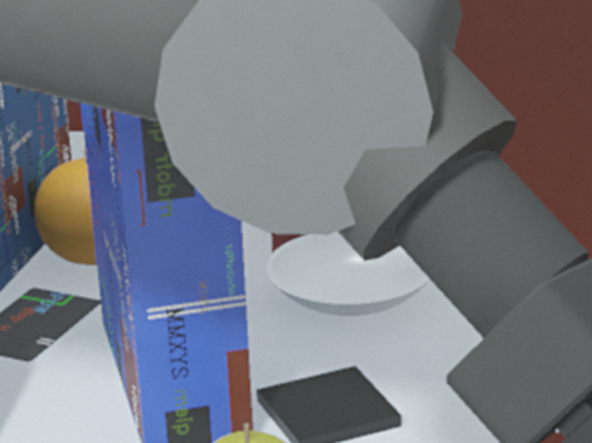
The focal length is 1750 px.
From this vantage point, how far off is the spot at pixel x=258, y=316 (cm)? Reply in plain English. The depth of the spot at pixel x=258, y=316 is 109.8 centimetres.
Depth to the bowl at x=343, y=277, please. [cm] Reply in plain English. The picture puts the bowl at x=343, y=277 at a depth of 113.4 centimetres.
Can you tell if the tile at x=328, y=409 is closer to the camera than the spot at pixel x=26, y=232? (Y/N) Y.
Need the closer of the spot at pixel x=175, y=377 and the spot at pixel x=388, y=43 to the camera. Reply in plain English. Comparing the spot at pixel x=175, y=377 with the spot at pixel x=388, y=43, the nearer to the camera is the spot at pixel x=388, y=43.
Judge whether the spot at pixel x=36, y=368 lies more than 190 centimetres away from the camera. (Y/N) N.
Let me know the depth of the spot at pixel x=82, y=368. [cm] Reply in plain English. The depth of the spot at pixel x=82, y=368 is 104.5 centimetres.
